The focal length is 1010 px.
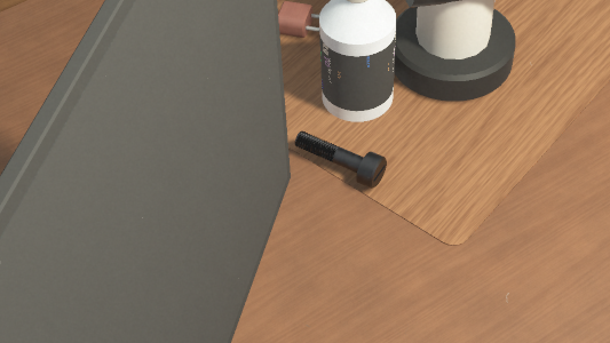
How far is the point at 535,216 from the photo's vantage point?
0.879m

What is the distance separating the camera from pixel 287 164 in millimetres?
795

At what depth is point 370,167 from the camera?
88.2cm

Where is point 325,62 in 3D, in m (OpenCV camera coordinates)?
(0.019, -0.100, 0.918)

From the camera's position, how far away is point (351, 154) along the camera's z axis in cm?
89.9

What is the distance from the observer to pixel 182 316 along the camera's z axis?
23.21 inches

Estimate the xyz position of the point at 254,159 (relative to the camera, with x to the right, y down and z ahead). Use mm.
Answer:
(-34, -8, 687)

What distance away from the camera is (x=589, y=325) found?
2.654ft

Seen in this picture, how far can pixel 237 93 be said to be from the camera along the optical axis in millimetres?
616

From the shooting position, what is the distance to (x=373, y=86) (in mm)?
922

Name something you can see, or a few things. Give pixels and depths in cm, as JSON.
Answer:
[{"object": "bolt", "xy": [345, 158], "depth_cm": 89.8}, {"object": "bottle", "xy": [357, 49], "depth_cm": 88.2}, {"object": "plug", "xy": [296, 20], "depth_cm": 101.5}]
